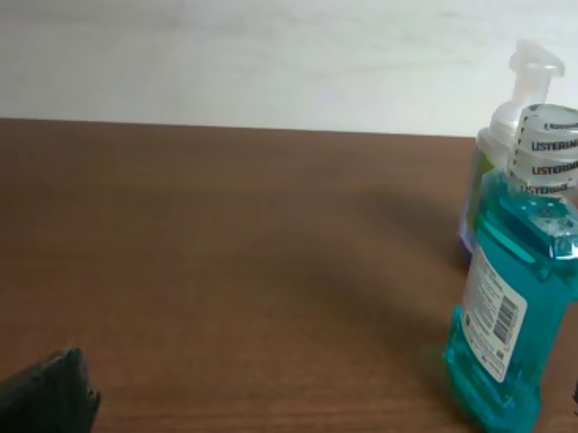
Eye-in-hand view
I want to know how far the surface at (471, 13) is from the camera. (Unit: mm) 536 mm
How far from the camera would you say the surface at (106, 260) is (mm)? 406 mm
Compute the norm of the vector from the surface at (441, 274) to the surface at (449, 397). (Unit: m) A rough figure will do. 0.12 m
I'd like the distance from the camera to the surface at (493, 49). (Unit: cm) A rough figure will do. 56 cm
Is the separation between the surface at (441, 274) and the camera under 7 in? No
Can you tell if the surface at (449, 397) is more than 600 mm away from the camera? No
